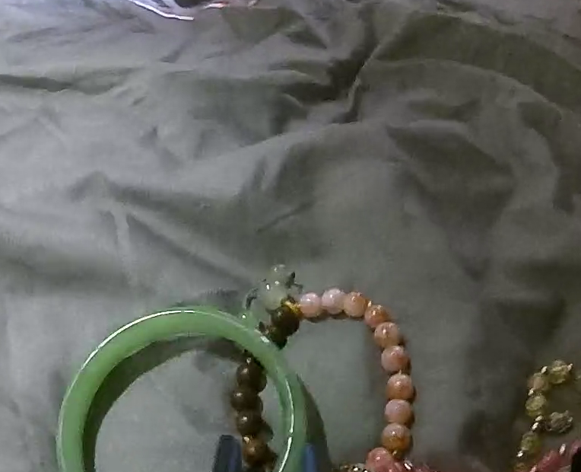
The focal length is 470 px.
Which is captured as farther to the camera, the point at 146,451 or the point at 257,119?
the point at 257,119

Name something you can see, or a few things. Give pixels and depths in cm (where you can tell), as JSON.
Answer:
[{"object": "grey duvet", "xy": [279, 158], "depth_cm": 18.3}, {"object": "brown-bead bracelet", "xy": [249, 390]}, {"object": "green bangle", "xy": [96, 387]}, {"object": "peach bead bracelet", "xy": [393, 364]}]

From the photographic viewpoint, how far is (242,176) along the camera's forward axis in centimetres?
17.9

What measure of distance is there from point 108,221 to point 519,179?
0.570 feet

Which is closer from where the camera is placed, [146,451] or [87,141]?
[146,451]

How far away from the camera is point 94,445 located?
0.382ft

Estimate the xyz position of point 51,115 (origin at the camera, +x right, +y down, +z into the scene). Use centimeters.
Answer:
(-13.9, -7.9, 24.9)

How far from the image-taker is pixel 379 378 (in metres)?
0.134

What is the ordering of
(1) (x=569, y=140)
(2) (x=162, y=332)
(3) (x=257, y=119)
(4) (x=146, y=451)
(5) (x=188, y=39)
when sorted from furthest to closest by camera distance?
(5) (x=188, y=39) → (3) (x=257, y=119) → (1) (x=569, y=140) → (2) (x=162, y=332) → (4) (x=146, y=451)

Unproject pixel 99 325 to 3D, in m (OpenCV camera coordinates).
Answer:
(-0.064, 0.028, 0.146)

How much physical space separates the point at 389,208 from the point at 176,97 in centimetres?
14.8

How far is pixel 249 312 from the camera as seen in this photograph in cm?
15.4

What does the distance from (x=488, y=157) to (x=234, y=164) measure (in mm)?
117

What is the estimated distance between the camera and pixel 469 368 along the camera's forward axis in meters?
0.133

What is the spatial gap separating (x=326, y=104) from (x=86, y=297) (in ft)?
0.586

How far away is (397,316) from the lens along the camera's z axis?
14.8 centimetres

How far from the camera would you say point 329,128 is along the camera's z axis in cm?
19.9

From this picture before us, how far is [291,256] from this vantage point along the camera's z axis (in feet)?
0.555
